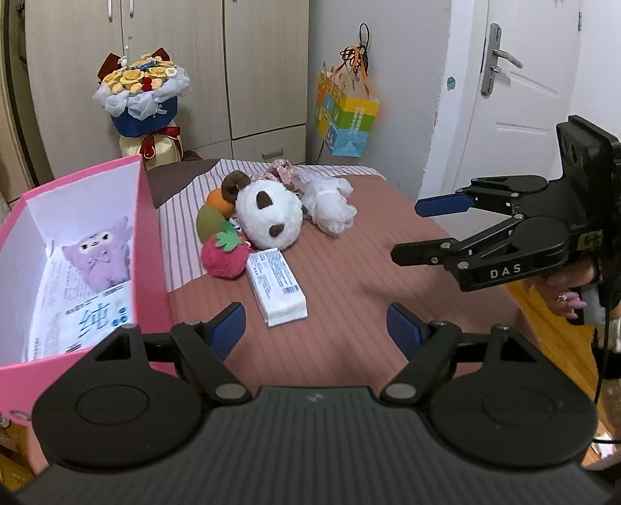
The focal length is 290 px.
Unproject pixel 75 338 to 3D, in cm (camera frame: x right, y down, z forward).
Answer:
(-23.2, 9.7, 19.9)

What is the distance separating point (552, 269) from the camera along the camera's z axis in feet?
0.433

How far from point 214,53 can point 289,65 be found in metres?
0.307

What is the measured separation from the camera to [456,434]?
43mm

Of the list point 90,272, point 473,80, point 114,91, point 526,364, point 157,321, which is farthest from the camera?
point 473,80

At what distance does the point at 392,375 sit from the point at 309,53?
3.994ft

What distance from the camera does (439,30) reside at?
51.2 cm

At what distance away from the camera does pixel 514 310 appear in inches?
11.27

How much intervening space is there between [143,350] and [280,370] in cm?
18.0

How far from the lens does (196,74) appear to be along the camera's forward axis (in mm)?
821

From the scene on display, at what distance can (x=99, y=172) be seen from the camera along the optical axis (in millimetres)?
299

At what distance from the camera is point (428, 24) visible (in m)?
0.529

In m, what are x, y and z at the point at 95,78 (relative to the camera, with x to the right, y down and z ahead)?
(-0.694, -0.514, 0.614)

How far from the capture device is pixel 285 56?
3.142 ft

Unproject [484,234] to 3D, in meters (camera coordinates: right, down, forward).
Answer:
(0.115, -0.003, 0.170)

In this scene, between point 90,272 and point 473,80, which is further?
point 473,80

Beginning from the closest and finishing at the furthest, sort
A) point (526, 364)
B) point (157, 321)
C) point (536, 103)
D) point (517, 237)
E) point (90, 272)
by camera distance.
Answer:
1. point (526, 364)
2. point (517, 237)
3. point (157, 321)
4. point (90, 272)
5. point (536, 103)

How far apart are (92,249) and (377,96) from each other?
0.822m

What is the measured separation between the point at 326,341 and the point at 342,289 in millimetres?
68

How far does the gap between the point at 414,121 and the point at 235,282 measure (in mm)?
642

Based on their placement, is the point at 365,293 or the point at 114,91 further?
the point at 114,91

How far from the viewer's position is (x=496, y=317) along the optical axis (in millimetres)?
278

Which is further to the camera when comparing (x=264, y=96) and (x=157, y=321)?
(x=264, y=96)
